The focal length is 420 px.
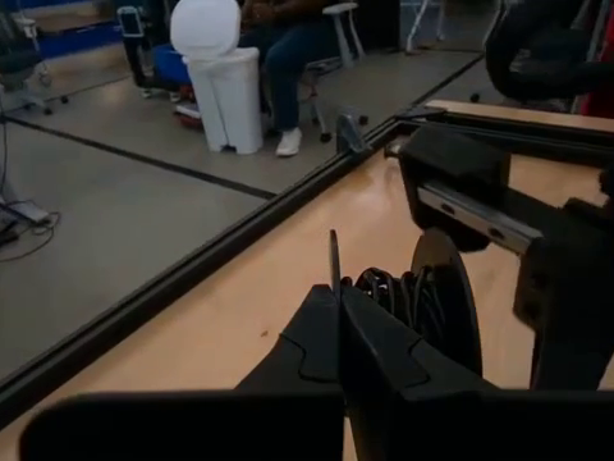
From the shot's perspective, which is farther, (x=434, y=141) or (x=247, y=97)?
(x=247, y=97)

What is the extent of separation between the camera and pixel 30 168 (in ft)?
9.156

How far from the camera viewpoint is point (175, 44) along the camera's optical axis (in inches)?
92.90

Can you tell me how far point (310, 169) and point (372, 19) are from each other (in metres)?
2.636

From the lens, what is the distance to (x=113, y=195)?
235.2cm

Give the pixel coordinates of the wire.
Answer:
[334,254]

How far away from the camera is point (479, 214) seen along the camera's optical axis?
0.148 metres

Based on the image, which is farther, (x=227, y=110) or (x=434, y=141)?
(x=227, y=110)

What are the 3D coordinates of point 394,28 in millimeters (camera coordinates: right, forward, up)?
(924, 4374, 2129)

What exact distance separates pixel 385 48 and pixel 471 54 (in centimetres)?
89.0

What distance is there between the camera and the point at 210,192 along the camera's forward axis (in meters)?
2.273

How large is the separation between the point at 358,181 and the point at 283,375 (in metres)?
0.462

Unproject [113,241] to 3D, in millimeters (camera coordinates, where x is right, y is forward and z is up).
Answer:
(-909, 1928, -51)

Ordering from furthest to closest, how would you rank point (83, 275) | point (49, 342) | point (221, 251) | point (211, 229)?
point (211, 229)
point (83, 275)
point (49, 342)
point (221, 251)

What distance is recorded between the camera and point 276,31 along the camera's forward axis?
8.258 ft

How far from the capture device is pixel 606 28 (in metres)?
1.485

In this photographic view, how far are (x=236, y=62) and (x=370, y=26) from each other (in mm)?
2477

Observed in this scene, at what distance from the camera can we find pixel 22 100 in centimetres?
391.0
